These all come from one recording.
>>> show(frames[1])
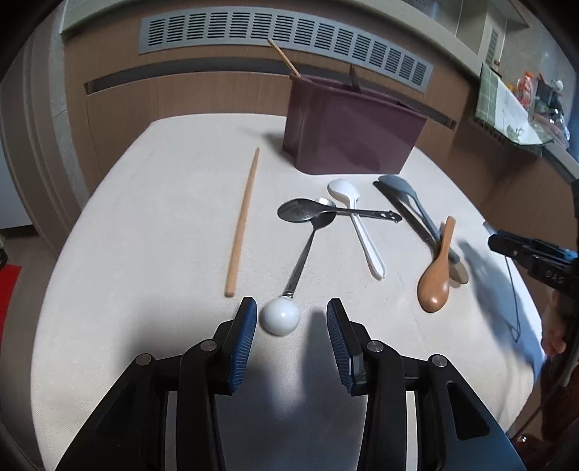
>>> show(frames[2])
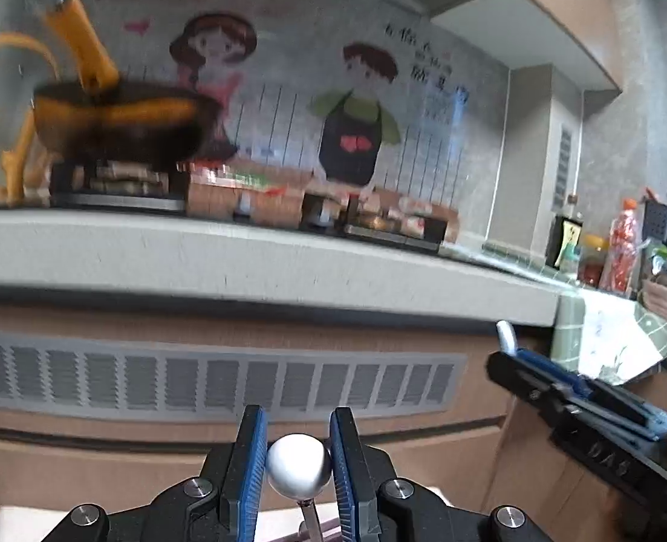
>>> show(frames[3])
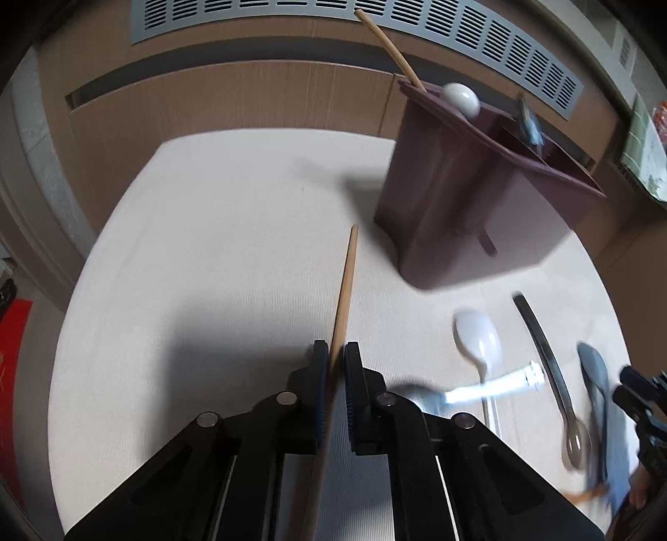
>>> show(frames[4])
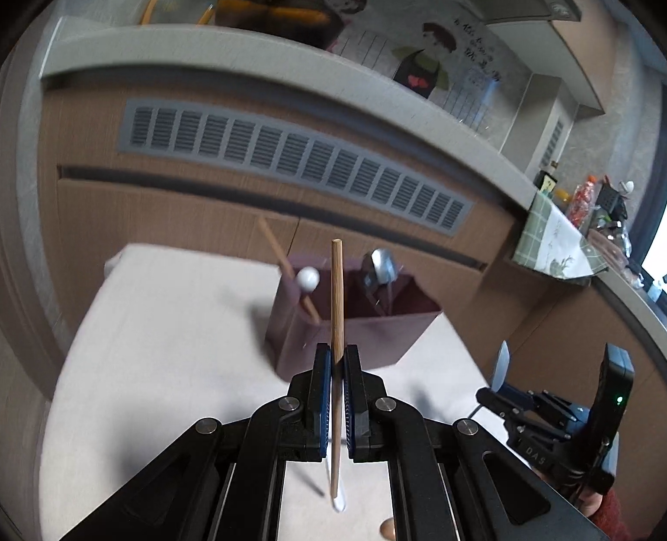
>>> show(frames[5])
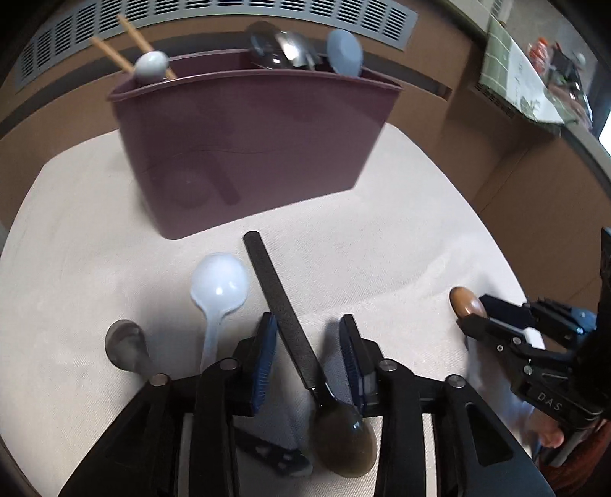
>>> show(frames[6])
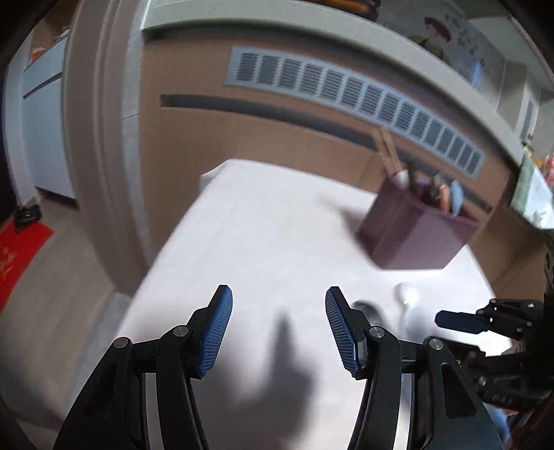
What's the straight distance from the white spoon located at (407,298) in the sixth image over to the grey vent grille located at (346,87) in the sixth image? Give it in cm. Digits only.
34.1
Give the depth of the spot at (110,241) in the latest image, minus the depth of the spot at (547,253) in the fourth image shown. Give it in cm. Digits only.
-9.0
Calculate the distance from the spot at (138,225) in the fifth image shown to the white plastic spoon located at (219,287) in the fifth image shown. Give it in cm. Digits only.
8.9
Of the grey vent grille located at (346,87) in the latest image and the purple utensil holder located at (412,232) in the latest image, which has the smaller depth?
purple utensil holder
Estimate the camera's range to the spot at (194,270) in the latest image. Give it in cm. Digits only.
19.2
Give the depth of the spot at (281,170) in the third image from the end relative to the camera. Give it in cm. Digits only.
34.5
